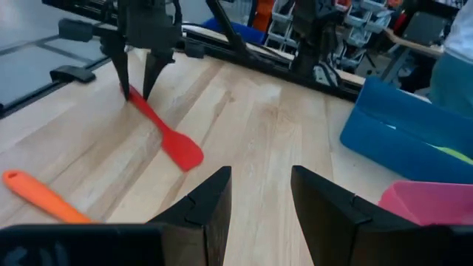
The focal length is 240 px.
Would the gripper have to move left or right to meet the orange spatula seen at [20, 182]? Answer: left
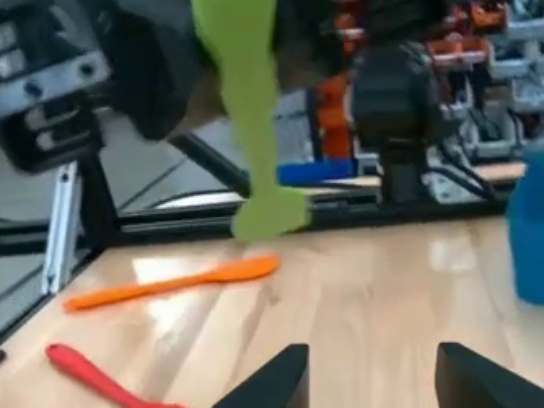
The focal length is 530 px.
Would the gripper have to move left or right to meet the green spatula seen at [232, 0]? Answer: left
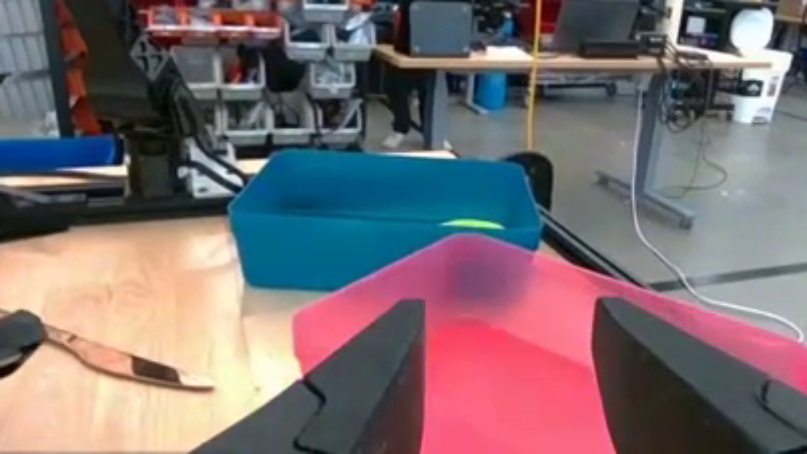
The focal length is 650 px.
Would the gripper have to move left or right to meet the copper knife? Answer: left
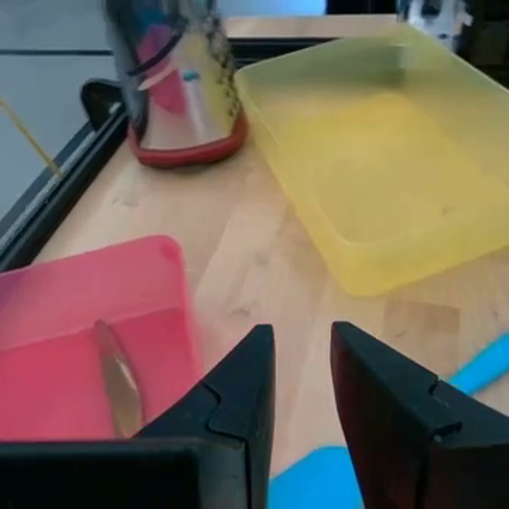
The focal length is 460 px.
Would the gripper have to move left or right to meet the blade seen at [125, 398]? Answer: left
